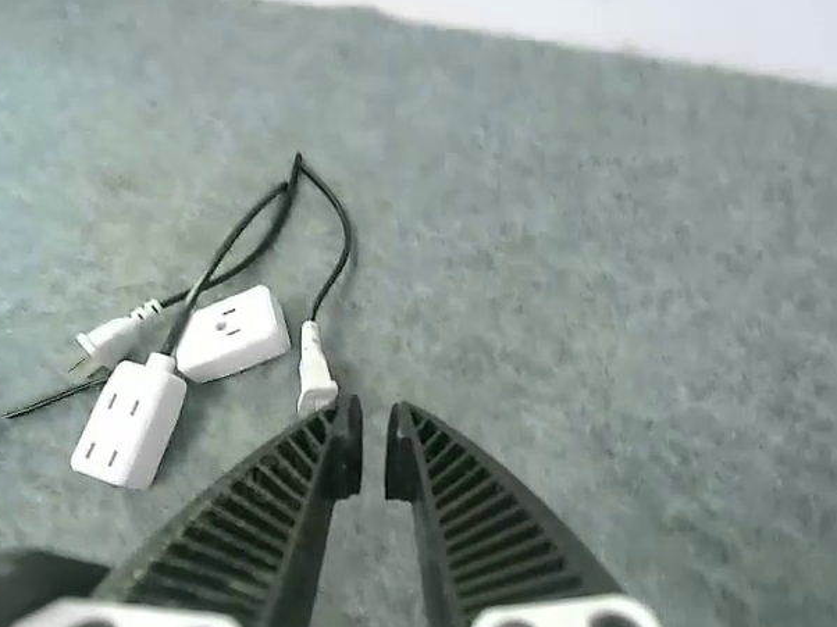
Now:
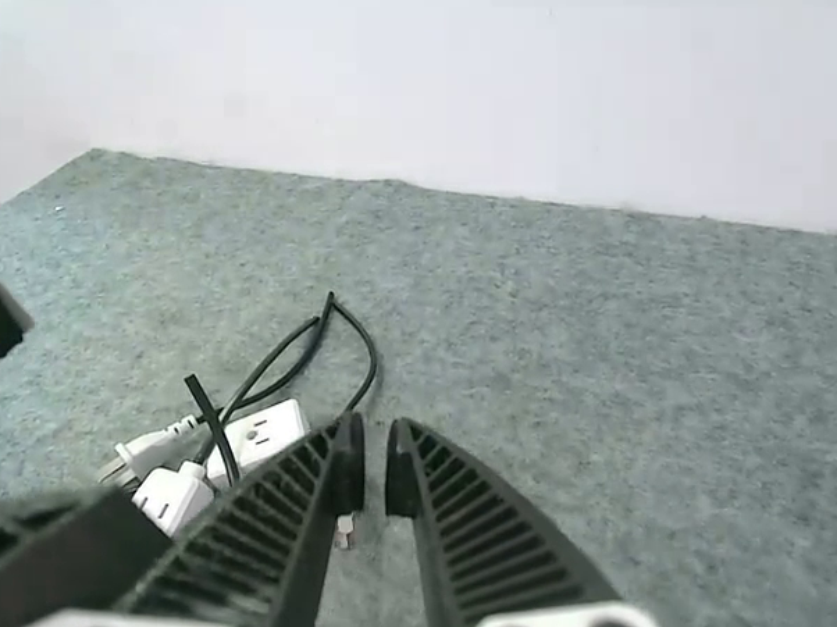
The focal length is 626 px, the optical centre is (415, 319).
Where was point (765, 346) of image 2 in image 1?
[760, 223]
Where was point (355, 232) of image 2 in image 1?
[320, 75]
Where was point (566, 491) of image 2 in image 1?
[547, 382]
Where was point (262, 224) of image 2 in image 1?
[212, 62]
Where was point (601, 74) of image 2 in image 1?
out of view
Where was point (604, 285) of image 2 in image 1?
[595, 147]
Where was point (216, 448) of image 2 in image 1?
[185, 338]
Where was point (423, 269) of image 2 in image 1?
[398, 123]
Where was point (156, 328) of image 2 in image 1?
[103, 193]
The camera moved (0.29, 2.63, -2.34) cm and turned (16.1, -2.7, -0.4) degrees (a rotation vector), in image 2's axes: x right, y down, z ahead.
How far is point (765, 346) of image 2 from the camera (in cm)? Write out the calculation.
In image 1: (760, 223)
Lens distortion: small
Corrected for the turn = (760, 223) rotated by (-16.1, 2.7, 0.4) degrees = (799, 403)
Disparity in y = 403 - 346 = 57 px
Pixels from centre = 403 - 319 = 84 px
Depth = (focal length * move down - pixels from centre * move ahead) / disparity = (626 * 2.63 - 84 * (-2.34)) / 57 = (1646.38 - (-196.56)) / 57 = 1842.94 / 57 = 32.3 cm
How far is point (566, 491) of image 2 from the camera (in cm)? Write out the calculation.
In image 1: (547, 382)
Lens distortion: small
Corrected for the turn = (547, 382) rotated by (-16.1, 2.7, 0.4) degrees = (588, 573)
Disparity in y = 573 - 491 = 82 px
Pixels from centre = 573 - 319 = 254 px
Depth = (focal length * move down - pixels from centre * move ahead) / disparity = (626 * 2.63 - 254 * (-2.34)) / 82 = (1646.38 - (-594.36)) / 82 = 2240.74 / 82 = 27.3 cm
